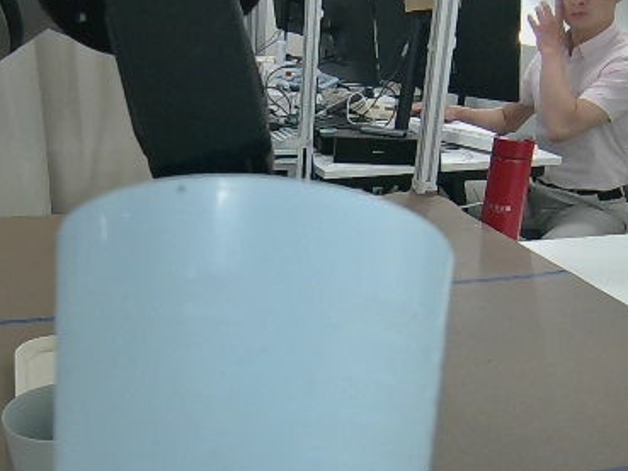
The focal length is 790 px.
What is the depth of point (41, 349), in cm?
81.2
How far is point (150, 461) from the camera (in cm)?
12.8
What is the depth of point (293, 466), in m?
0.126
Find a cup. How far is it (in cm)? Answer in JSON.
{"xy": [252, 320], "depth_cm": 12.4}
